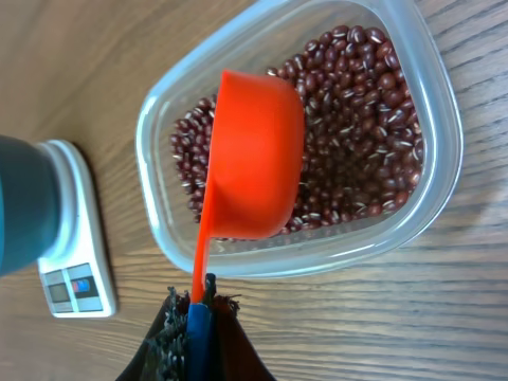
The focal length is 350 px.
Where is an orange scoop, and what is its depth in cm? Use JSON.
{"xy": [257, 127], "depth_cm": 10.5}
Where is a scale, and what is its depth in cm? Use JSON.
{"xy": [74, 262], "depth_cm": 39.7}
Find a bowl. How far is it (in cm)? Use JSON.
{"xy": [259, 38], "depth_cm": 16.0}
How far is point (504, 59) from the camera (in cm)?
15.2
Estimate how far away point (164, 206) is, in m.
0.209
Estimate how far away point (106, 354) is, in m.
0.401
